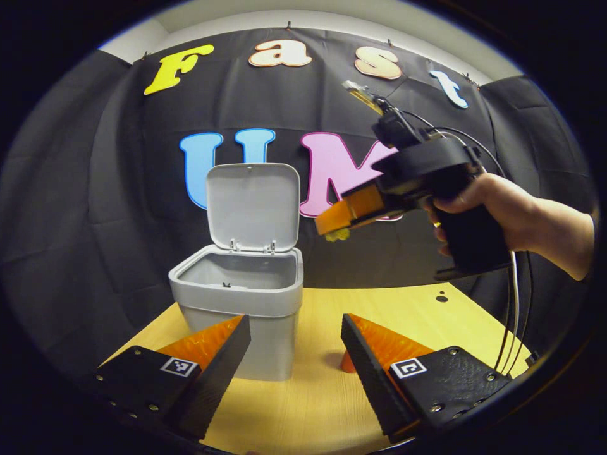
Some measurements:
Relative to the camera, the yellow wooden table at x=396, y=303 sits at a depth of 62.8 cm.
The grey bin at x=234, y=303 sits 23.9 cm from the camera.
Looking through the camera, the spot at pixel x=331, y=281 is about 73.5 cm away.
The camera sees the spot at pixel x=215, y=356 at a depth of 8.2 cm.
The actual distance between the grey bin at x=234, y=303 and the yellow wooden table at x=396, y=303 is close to 61.0 cm.
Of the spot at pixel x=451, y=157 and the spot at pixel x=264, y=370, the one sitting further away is the spot at pixel x=264, y=370.
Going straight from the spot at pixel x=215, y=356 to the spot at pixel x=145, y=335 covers 56.6 cm.
